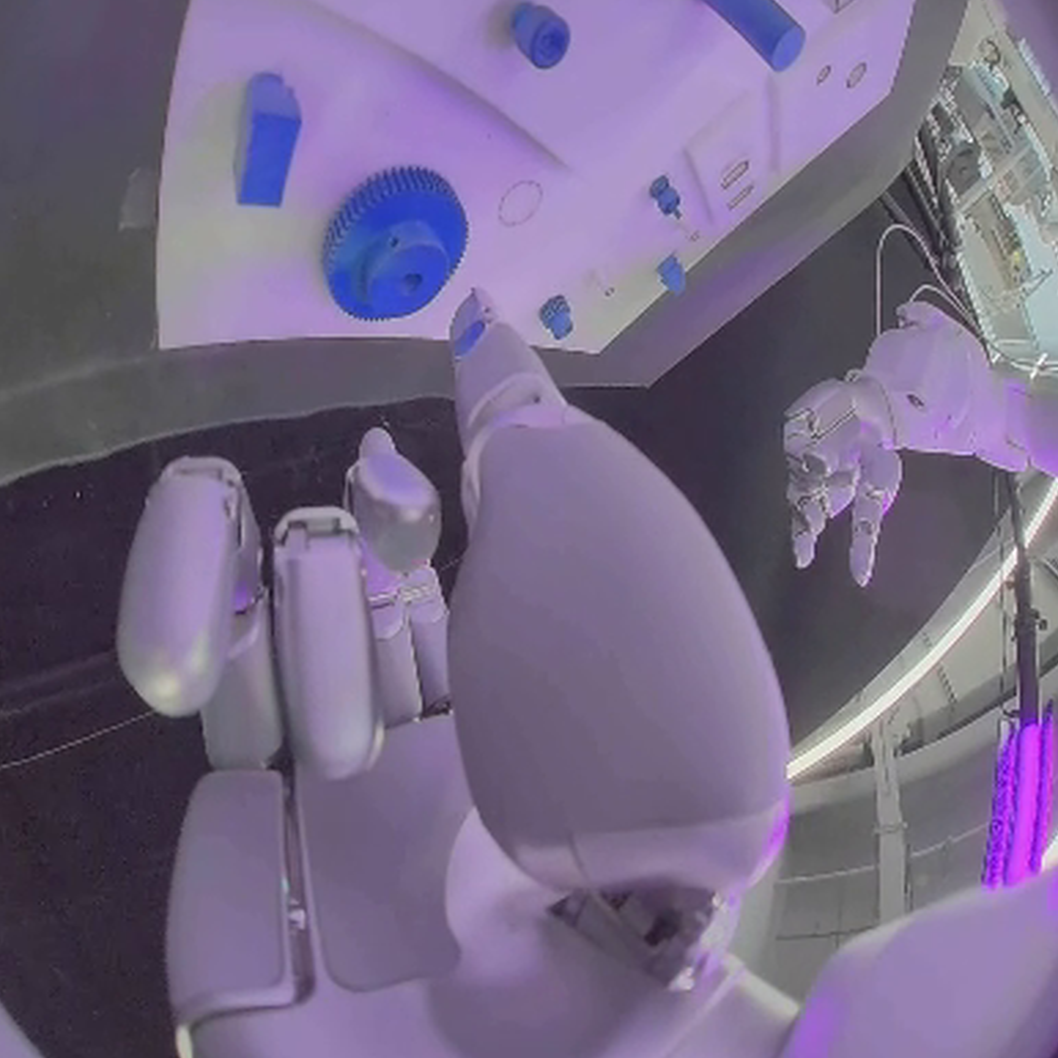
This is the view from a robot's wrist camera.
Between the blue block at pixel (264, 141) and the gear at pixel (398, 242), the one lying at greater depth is the gear.
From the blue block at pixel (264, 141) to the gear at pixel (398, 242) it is 6.2 cm.
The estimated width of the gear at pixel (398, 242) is 5.8 cm.
